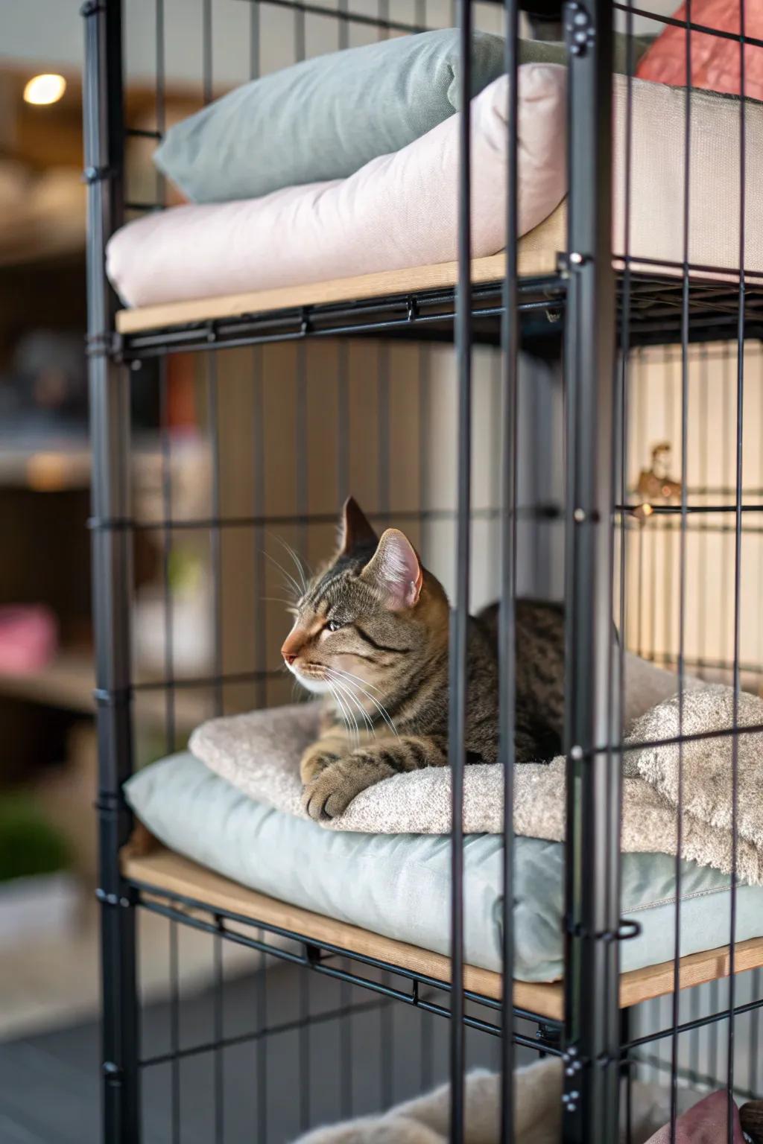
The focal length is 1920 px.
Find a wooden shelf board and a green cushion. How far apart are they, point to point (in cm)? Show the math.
Wooden shelf board: at (357, 288), depth ≈ 160.3 cm
Green cushion: at (333, 115), depth ≈ 163.1 cm
Offset across the image ≈ 15.3 cm
Depth offset = 163.1 − 160.3 = 2.8 cm
Straight-line distance = √(offset across the image² + depth offset²) = √(15.3² + 2.8²) = 15.6 cm
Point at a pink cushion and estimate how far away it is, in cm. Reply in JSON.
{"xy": [357, 208], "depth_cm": 156.0}
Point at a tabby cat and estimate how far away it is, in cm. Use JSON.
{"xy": [407, 669], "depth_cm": 171.8}
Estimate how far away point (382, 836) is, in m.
1.611
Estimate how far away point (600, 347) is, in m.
1.365
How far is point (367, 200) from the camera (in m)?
1.550
